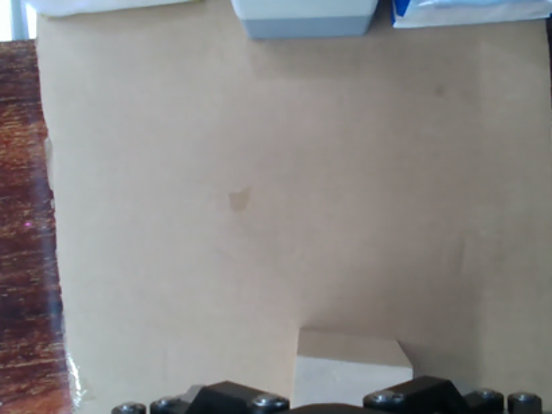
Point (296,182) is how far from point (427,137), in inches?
It comes to 3.2 in.
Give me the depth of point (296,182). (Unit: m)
It's roughly 0.353 m from the lens.
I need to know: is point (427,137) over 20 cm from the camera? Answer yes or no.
yes
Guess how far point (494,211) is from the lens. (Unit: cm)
It's roughly 34.8 cm from the lens.
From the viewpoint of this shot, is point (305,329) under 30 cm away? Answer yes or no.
no
